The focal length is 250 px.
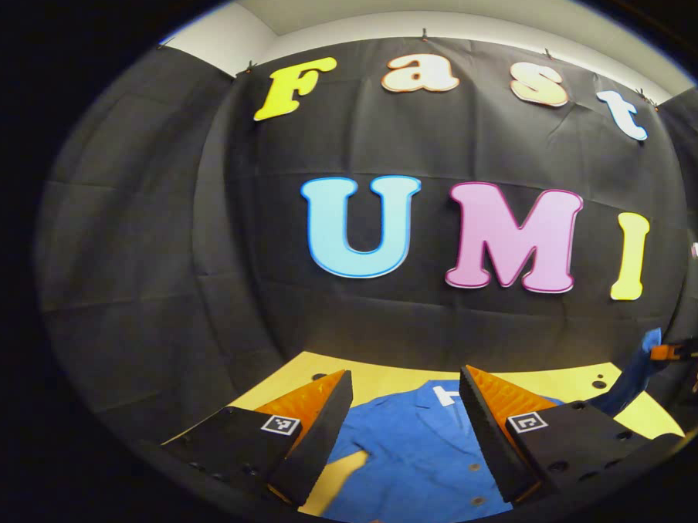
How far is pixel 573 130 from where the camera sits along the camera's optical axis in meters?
0.38

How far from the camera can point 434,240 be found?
0.61 m

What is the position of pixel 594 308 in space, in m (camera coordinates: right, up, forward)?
(0.668, -0.151, 0.416)

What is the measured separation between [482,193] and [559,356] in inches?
24.21

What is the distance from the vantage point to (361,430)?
413mm

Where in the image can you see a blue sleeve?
(634,376)

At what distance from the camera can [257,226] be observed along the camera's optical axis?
83.2 cm

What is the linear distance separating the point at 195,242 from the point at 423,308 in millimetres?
813

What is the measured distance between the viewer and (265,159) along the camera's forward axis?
0.78 m

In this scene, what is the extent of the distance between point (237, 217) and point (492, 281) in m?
0.88

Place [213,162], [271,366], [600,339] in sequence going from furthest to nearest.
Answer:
1. [271,366]
2. [213,162]
3. [600,339]

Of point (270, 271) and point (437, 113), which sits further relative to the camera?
point (270, 271)

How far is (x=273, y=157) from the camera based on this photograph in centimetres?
76.3

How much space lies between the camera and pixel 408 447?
328mm

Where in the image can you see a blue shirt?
(410, 460)

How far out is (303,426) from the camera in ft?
0.25

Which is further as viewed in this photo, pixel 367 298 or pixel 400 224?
pixel 367 298

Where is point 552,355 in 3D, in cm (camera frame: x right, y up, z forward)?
(59.2, -33.1, 50.3)

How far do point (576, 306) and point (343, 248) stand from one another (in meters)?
0.70

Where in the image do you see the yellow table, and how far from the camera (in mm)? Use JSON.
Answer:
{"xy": [387, 379], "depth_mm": 651}
